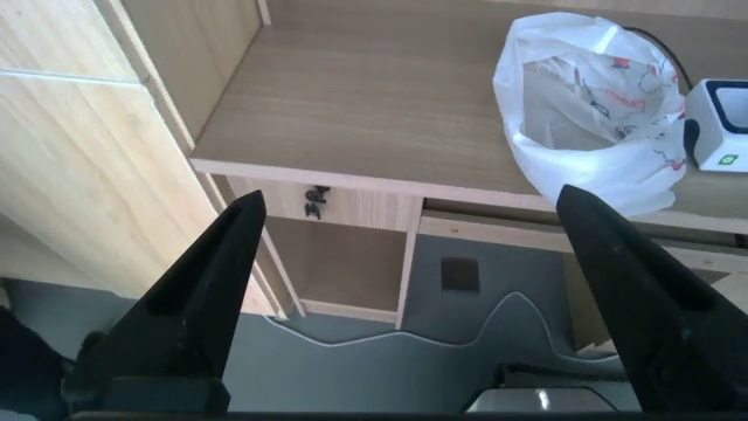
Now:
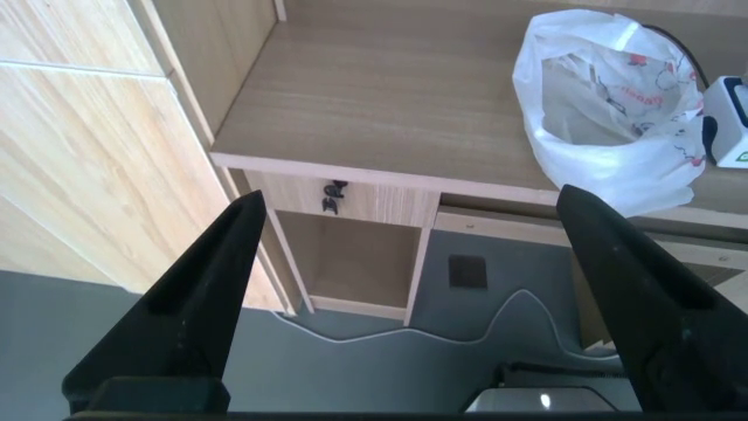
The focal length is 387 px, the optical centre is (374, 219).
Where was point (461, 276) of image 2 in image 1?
[452, 279]
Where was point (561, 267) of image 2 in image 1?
[553, 270]
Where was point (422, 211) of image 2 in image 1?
[406, 215]
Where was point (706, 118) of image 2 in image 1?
[688, 121]
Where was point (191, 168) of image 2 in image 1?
[172, 174]
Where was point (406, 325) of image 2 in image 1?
[397, 328]
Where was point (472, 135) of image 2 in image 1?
[455, 139]
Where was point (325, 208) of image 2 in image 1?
[308, 213]
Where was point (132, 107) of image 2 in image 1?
[110, 113]
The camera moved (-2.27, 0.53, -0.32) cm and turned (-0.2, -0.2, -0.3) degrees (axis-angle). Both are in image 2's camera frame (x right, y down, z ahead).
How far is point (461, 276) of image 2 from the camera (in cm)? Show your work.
Match in image 1: (452, 279)
Lens distortion: small
With the camera's turn undone = (452, 279) rotated by (0.2, 0.2, 0.3) degrees = (453, 278)
Shift in x = 453 - 461 = -8 px, too small to triangulate
Depth ≈ 116.9 cm
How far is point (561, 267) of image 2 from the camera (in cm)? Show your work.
Match in image 1: (553, 270)
Lens distortion: small
With the camera's turn undone = (553, 270) rotated by (0.2, 0.2, 0.3) degrees = (554, 270)
Shift in x = 554 - 561 = -7 px, too small to triangulate
Depth ≈ 119.4 cm
